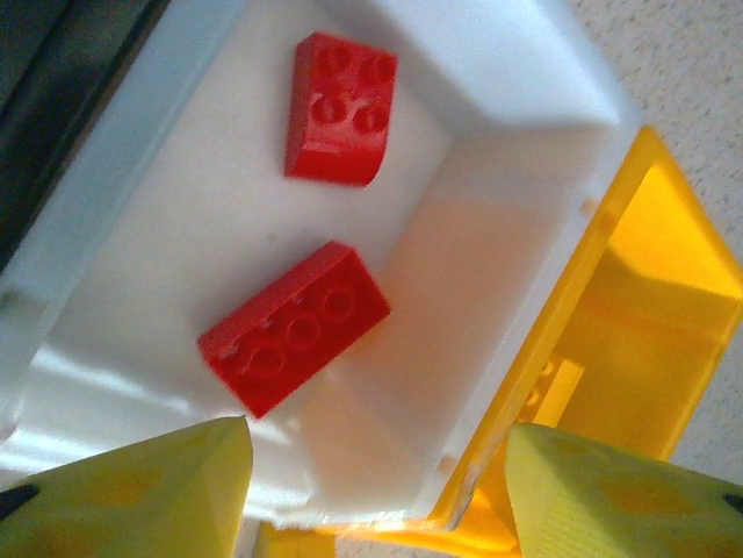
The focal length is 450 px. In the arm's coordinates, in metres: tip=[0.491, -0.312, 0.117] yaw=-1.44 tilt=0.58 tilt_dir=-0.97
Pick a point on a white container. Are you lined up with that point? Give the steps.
White container: at (511, 70)
Going straight down, the gripper lands at: (272, 338)
Gap right in the image ≈ 0.071 m
Gap up in the image ≈ 0.086 m
Image right, in the arm's axes = (cos(yaw), sin(yaw)) = (cos(-1.44), sin(-1.44)) = (0.130, -0.991)
Image up, in the arm's axes = (-sin(yaw), cos(yaw)) = (0.991, 0.130)
Move = gap right * image right + gap up * image up = 0.071 * (0.130, -0.991) + 0.086 * (0.991, 0.130) = (0.094, -0.059) m
New position = tip + move = (0.491, -0.312) + (0.094, -0.059) = (0.585, -0.371) m
Length of the move = sqrt(0.094^2 + (-0.059)^2) = 0.111 m
Lined up (within 0.02 m)? 0.111 >= 0.02, so no
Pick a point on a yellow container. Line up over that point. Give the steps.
Yellow container: at (668, 337)
Going straight down, the gripper lands at: (272, 338)
Gap right in the image ≈ 0.178 m
Gap up in the image ≈ -0.020 m
Image right, in the arm's axes = (cos(yaw), sin(yaw)) = (cos(-1.44), sin(-1.44)) = (0.130, -0.991)
Image up, in the arm's axes = (-sin(yaw), cos(yaw)) = (0.991, 0.130)
Move = gap right * image right + gap up * image up = 0.178 * (0.130, -0.991) + (-0.020) * (0.991, 0.130) = (0.003, -0.179) m
New position = tip + move = (0.491, -0.312) + (0.003, -0.179) = (0.494, -0.491) m
Length of the move = sqrt(0.003^2 + (-0.179)^2) = 0.179 m
Lined up before the move (within 0.02 m)? 0.179 >= 0.02, so no
